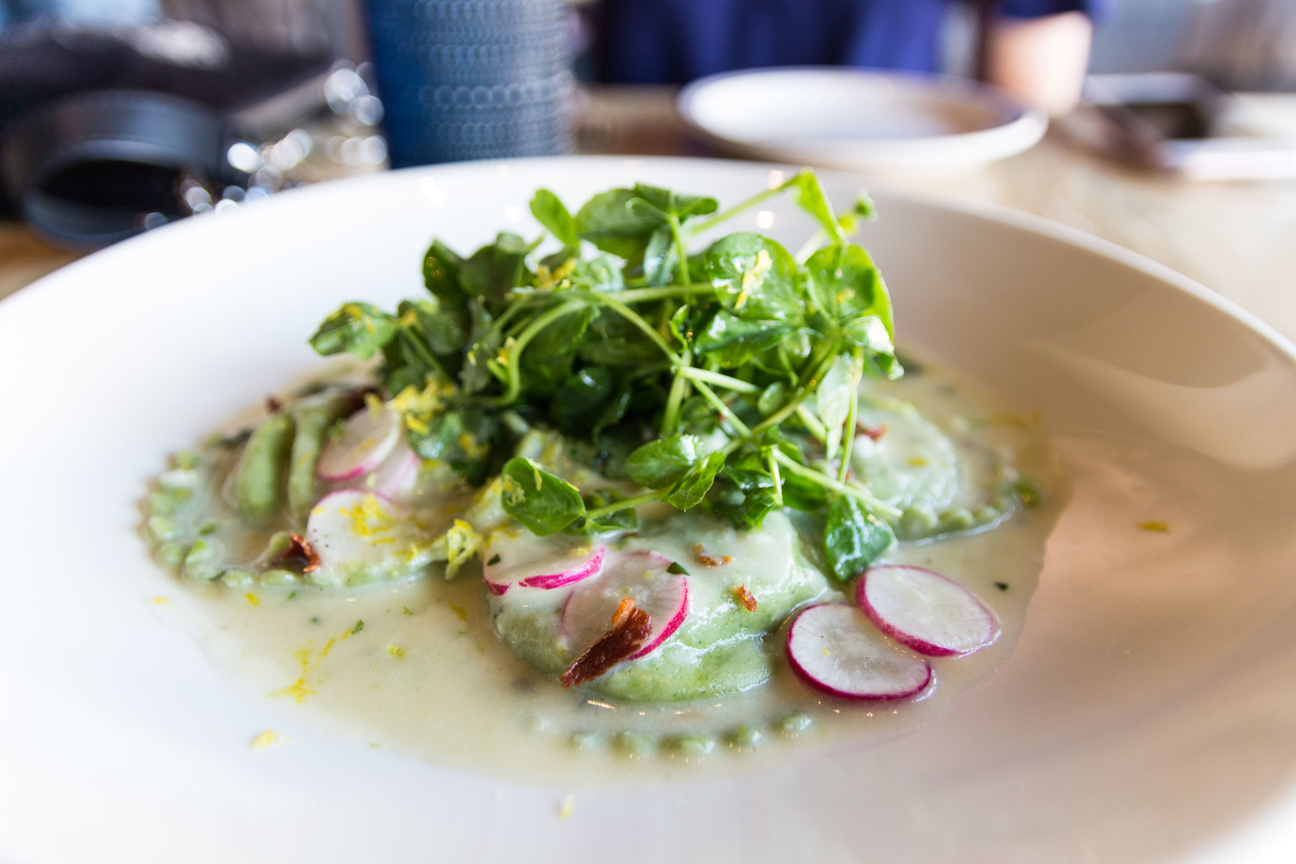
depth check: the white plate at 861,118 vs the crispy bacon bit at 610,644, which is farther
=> I'd go with the white plate.
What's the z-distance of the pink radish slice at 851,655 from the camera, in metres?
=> Close to 0.200 metres.
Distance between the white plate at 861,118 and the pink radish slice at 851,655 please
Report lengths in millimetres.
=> Roughly 298 millimetres.
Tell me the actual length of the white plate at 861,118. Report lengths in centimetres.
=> My estimate is 14.1 centimetres.
